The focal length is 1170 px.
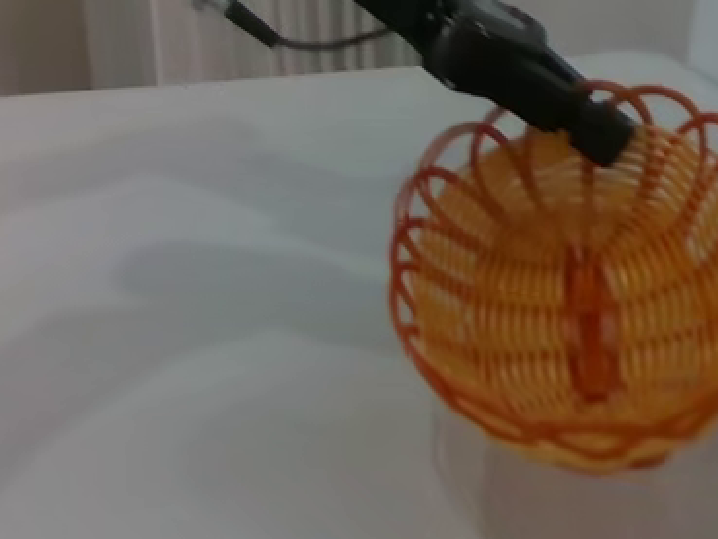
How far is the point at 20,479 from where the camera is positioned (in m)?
0.41

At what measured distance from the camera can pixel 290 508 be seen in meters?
0.40

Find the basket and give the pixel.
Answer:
(584, 306)

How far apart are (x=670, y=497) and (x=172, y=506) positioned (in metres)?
0.17

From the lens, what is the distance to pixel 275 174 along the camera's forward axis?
0.66 metres

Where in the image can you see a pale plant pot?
(2, 12)

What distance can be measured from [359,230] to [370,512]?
0.22 meters

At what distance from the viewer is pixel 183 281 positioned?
54.6 centimetres

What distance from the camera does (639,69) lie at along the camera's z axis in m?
0.83

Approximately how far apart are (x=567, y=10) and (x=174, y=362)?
2.343 feet

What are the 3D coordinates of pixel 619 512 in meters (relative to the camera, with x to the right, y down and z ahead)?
(0.088, 0.082, 0.391)

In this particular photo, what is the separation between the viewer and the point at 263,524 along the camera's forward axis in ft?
1.27

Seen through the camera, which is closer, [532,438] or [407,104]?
[532,438]

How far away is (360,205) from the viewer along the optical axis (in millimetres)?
621

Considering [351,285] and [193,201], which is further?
[193,201]

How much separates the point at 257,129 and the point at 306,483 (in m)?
0.35

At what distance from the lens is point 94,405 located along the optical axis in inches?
17.84

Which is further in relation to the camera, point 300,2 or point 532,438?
point 300,2

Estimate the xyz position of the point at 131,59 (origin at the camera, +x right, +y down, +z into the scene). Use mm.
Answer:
(-294, -272, 1567)
